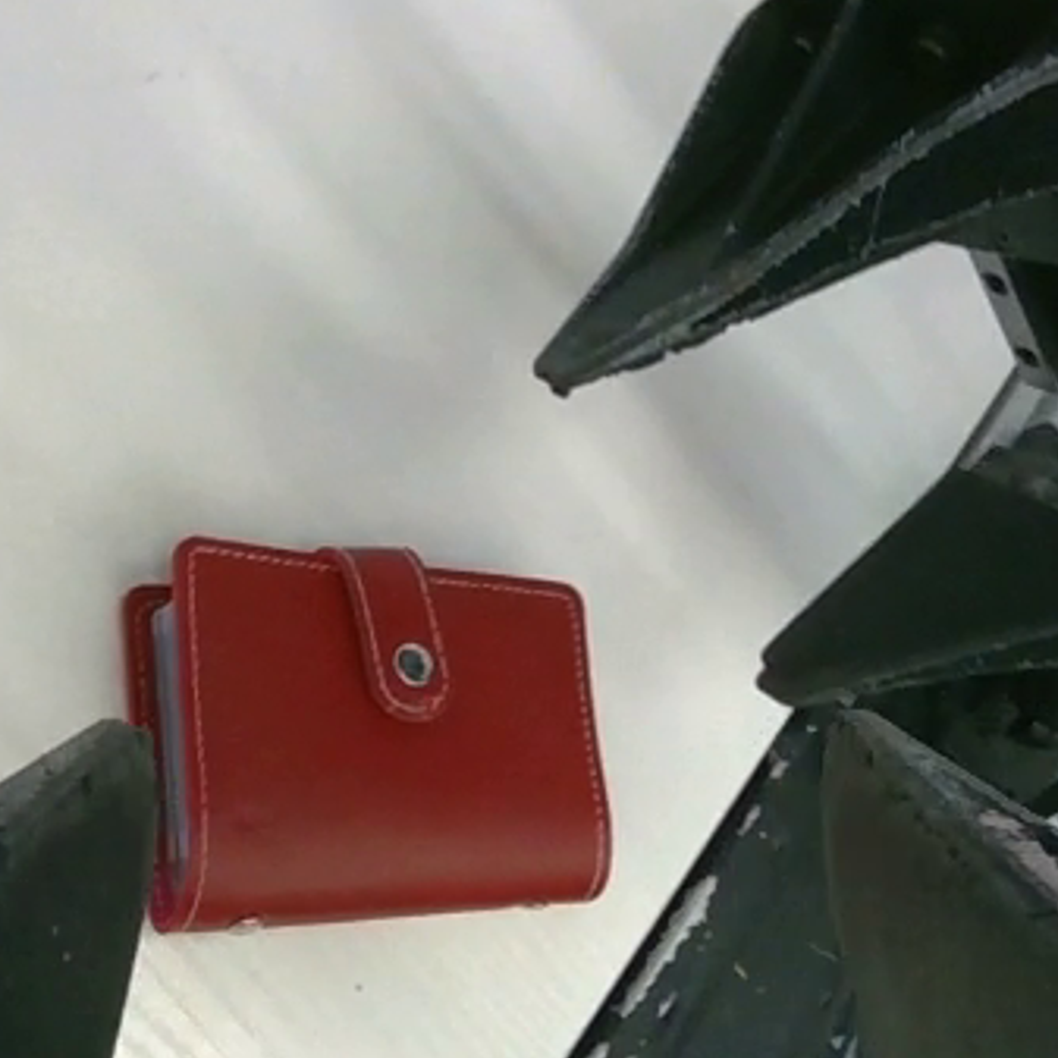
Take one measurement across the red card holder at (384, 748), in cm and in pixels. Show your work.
Actual span ≈ 7.7 cm
Edges: (350, 550), (381, 916)
Apparent span = √((381 − 350)² + (916 − 550)²) = 367 px
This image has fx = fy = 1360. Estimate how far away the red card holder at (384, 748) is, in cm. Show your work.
Distance from the camera = focal length × actual span ÷ apparent span = 1360 × 7.7 ÷ 367 = 28.5 cm
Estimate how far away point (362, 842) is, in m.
0.275
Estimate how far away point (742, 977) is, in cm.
34.7
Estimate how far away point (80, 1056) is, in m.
0.119
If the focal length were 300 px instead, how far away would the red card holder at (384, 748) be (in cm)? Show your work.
Distance from the camera = focal length × actual span ÷ apparent span = 300 × 7.7 ÷ 367 = 6.3 cm
